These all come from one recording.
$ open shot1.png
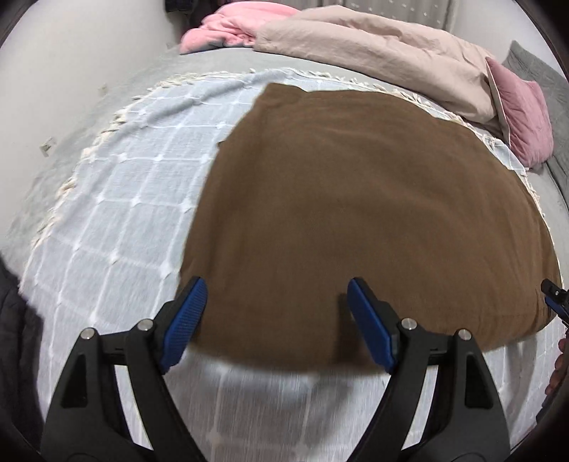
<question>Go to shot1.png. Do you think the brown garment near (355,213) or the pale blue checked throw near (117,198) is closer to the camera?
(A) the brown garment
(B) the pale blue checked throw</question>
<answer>A</answer>
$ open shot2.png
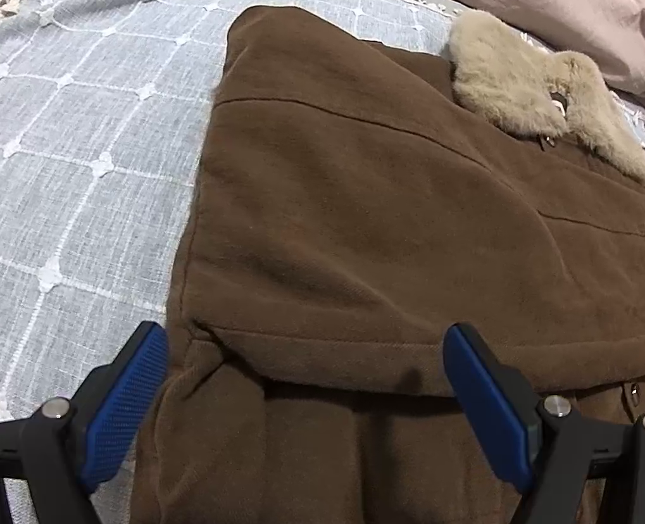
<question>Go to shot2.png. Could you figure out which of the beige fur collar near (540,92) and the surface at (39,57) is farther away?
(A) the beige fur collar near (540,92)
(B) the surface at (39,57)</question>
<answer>A</answer>
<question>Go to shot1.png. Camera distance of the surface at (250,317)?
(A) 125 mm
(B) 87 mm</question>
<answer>A</answer>
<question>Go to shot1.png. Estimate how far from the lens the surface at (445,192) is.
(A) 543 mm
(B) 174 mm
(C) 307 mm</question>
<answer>B</answer>
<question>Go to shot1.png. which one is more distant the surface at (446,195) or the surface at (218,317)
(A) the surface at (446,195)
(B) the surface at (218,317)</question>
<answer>A</answer>
